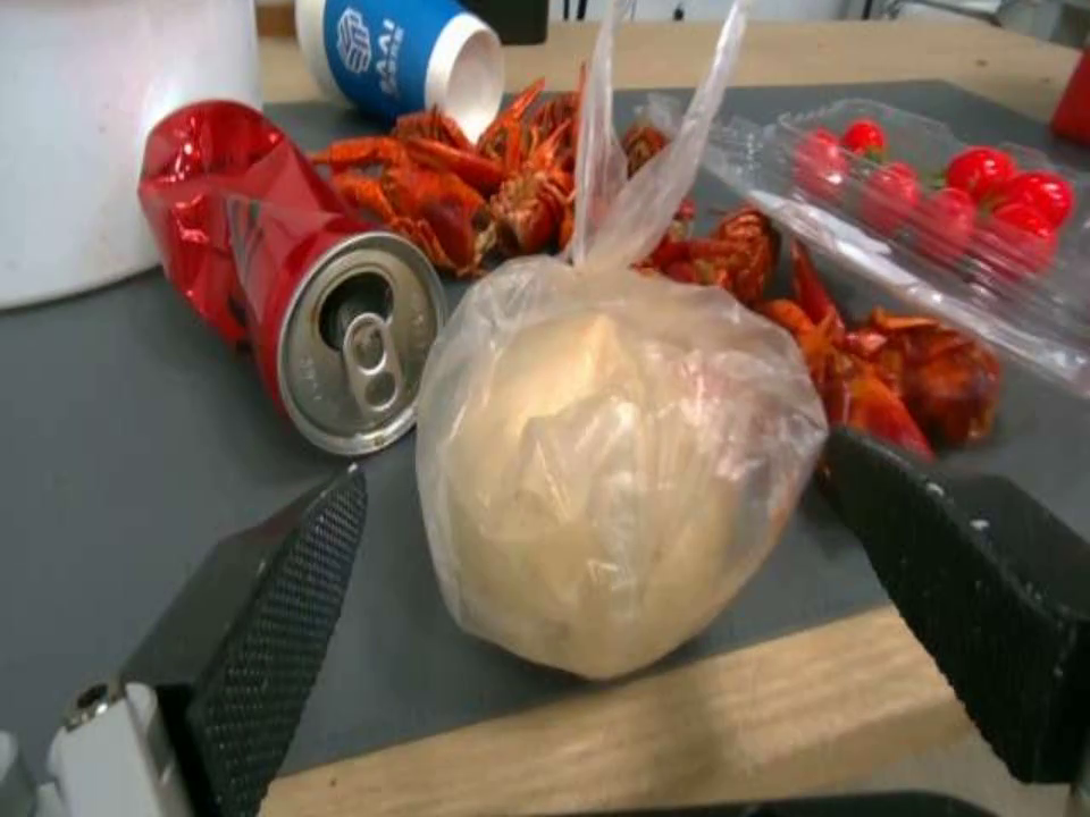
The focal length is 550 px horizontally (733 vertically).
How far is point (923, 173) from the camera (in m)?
0.331
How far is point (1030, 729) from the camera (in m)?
0.069
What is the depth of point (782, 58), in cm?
59.9
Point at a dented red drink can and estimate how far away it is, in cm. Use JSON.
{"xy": [335, 302], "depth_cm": 15.2}
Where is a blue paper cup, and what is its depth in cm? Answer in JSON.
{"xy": [392, 58], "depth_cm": 32.4}
